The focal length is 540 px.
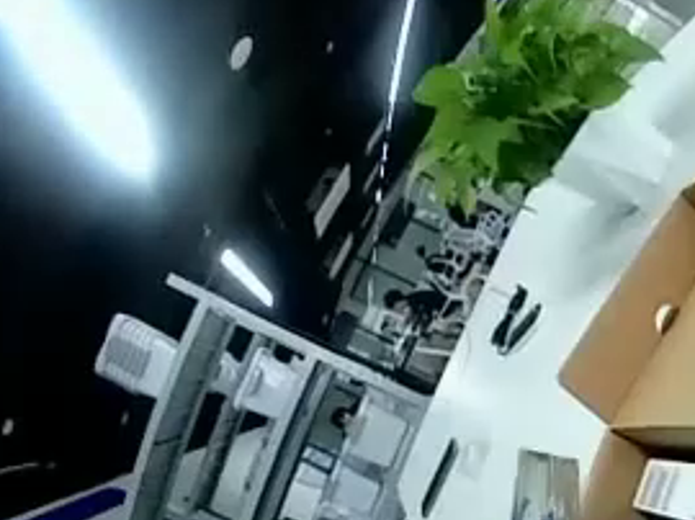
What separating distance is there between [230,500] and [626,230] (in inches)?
136.32

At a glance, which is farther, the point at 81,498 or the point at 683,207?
the point at 81,498

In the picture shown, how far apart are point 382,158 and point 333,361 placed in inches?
162.83

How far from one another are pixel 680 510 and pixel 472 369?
109.1 cm

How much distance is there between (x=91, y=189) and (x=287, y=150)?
7.244 ft

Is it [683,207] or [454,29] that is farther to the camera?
[454,29]

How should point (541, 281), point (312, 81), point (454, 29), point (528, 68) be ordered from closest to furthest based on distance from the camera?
point (528, 68) < point (541, 281) < point (312, 81) < point (454, 29)

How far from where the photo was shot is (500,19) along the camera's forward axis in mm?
629

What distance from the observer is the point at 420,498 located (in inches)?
44.37

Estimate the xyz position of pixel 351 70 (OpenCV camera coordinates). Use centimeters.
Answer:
(-6.6, -176.3, 487.1)

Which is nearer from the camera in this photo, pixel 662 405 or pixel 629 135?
pixel 662 405

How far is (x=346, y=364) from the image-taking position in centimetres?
224.4

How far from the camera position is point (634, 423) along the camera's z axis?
223mm

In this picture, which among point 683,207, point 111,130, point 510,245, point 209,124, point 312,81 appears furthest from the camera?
point 312,81

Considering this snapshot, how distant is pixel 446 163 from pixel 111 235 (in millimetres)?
2636

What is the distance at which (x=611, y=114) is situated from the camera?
2.035 feet

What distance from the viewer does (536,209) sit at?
4.998 feet

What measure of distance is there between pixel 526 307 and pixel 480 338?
37.9 centimetres

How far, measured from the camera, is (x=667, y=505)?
19.6cm

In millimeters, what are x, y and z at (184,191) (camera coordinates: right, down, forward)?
(-1089, -486, 3460)

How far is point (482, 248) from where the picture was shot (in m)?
5.54

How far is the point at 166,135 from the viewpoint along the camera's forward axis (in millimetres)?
3023

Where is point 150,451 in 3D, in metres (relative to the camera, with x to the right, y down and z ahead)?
(-0.917, 0.761, 2.200)
